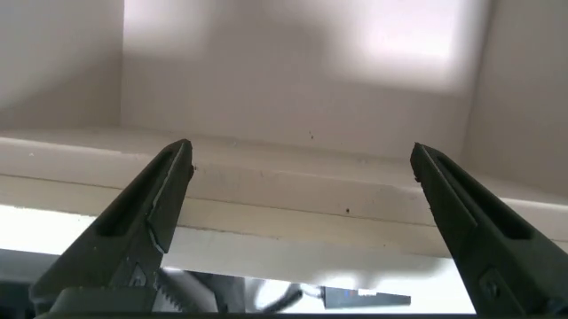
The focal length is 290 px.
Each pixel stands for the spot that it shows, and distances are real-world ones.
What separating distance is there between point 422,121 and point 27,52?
305 millimetres

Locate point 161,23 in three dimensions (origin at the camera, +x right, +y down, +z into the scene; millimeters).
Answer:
(-113, -126, 267)

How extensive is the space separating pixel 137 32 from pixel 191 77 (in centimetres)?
6.4

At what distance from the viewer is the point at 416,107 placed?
27.2cm

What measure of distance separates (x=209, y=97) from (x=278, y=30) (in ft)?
0.296

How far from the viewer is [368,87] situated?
269mm

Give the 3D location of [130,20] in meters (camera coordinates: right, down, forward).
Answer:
(-0.142, -0.129, 0.267)

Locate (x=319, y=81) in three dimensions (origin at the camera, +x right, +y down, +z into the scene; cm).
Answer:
(3.4, -7.2, 27.2)

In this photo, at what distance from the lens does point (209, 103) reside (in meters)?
0.280

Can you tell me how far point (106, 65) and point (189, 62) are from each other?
0.070 metres

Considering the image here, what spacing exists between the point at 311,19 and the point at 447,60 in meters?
0.132

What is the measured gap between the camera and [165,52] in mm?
272

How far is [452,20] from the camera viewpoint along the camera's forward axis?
0.262 metres

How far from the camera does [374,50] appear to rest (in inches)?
10.58

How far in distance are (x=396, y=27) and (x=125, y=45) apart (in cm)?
25.2

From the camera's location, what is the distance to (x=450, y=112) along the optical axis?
0.893 feet

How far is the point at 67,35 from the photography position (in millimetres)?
198

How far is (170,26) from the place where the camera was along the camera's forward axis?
10.56 inches
